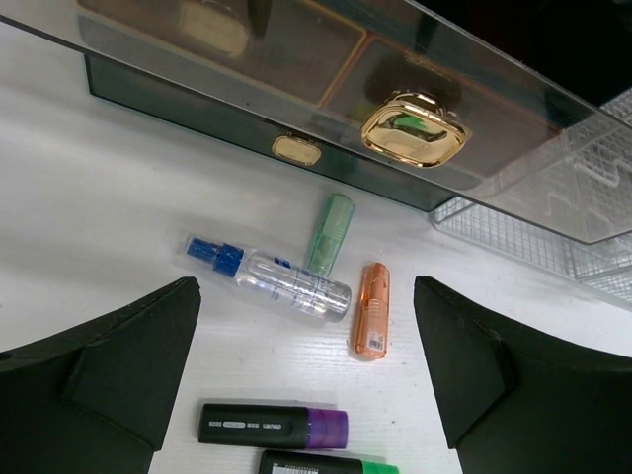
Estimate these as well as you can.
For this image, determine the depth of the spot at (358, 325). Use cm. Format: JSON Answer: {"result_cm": 32.9}
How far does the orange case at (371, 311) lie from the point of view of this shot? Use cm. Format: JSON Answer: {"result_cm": 32.8}
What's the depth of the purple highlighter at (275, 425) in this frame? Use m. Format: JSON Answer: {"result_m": 0.261}
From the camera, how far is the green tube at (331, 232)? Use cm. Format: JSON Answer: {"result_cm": 33.9}
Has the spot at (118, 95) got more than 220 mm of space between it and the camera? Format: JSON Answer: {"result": true}
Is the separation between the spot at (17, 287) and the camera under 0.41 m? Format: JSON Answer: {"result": true}
